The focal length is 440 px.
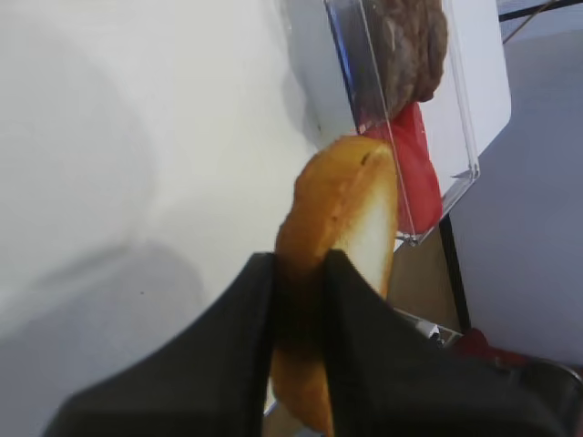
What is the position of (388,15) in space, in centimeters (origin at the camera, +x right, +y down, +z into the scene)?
(5.5, -10.5, 25.8)

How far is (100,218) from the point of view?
7.80 inches

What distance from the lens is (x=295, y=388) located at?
0.119 metres

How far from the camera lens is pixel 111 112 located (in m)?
0.202

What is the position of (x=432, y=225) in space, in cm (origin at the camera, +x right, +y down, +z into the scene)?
(9.8, 1.9, 31.3)

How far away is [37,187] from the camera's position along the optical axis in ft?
0.588

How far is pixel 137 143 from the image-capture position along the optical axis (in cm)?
21.1

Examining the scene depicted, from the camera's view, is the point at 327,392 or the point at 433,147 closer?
the point at 327,392

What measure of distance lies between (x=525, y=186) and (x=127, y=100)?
1.802 m

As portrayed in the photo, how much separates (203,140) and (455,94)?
264mm

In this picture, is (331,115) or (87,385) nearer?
(87,385)

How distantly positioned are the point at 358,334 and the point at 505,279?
214.9cm

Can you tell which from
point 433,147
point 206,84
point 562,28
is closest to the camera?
point 206,84

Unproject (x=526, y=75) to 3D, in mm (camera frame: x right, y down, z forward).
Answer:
(800, -421, 1543)

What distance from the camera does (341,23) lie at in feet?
0.920

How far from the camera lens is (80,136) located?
0.629ft

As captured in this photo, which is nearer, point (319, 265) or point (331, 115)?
point (319, 265)

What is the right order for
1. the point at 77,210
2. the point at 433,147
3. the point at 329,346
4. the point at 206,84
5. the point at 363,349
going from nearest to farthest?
the point at 363,349
the point at 329,346
the point at 77,210
the point at 206,84
the point at 433,147

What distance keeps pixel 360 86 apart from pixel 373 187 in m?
0.168

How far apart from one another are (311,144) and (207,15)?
107mm

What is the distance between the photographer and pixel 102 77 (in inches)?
7.82

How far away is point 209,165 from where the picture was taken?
242mm
